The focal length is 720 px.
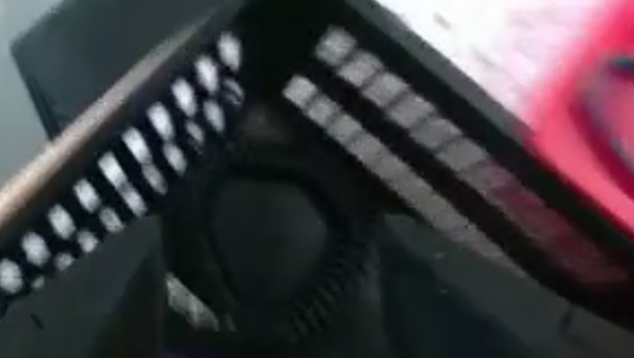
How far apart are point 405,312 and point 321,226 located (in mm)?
88

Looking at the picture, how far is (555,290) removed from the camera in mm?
170

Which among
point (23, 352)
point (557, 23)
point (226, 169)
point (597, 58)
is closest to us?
point (23, 352)

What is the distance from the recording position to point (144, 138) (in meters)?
0.141

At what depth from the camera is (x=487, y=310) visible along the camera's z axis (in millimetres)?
80

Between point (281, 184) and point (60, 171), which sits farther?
point (281, 184)

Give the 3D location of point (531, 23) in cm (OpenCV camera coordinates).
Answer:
(5.9, -4.4, 20.8)

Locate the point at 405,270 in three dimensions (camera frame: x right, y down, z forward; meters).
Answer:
(0.011, 0.012, 0.099)

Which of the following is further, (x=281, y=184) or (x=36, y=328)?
(x=281, y=184)

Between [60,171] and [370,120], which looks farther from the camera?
[370,120]

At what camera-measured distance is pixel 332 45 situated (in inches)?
5.95

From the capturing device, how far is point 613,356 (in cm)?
7.1

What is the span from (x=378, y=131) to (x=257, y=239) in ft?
0.140

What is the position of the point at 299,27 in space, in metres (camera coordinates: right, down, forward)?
(-0.004, -0.032, 0.151)

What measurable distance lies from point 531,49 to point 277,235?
0.088 metres

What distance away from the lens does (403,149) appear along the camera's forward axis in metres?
0.164

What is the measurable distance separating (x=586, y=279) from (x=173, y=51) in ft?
0.320

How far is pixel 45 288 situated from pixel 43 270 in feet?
0.213

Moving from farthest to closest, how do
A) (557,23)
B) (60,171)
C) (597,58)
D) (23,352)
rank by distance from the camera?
1. (557,23)
2. (597,58)
3. (60,171)
4. (23,352)

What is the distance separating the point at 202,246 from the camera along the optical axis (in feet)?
0.574

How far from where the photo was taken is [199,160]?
0.563ft

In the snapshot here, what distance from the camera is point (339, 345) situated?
0.182 meters
